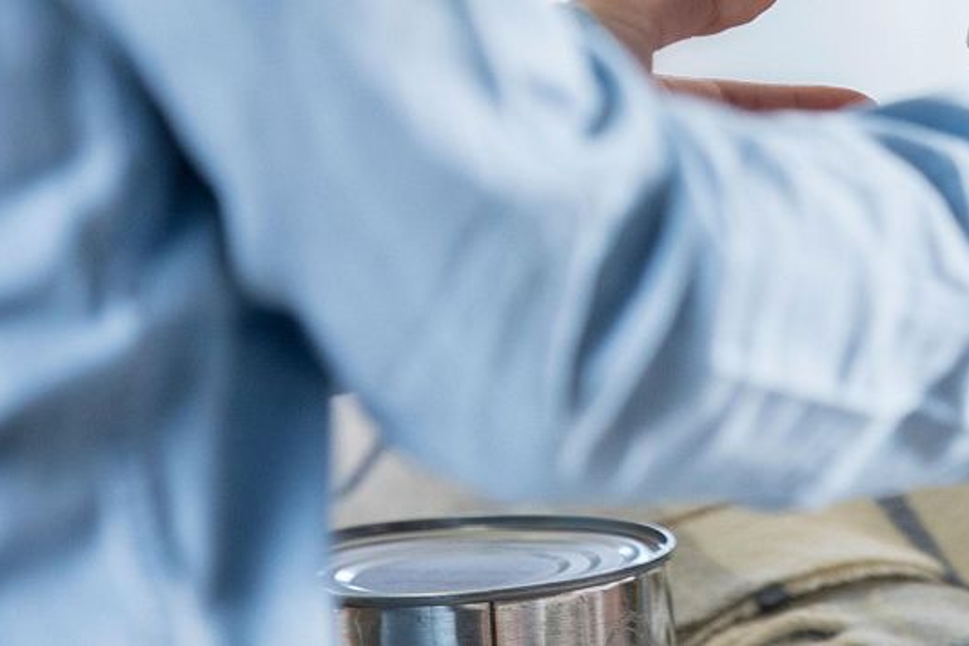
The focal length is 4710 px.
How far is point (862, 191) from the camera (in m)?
1.246
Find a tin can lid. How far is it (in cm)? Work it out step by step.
Position in the image: (487, 557)
Edges: (323, 568), (672, 545)
Size in pixels = √((672 − 323)² + (568 − 545)²) = 350 px
Actual size ≈ 11.2 cm
Depth = focal length × actual size / size in pixels = 4710 × 11.2 / 350 = 150.7 cm
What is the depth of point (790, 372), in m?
1.220
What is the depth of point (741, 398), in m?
1.217
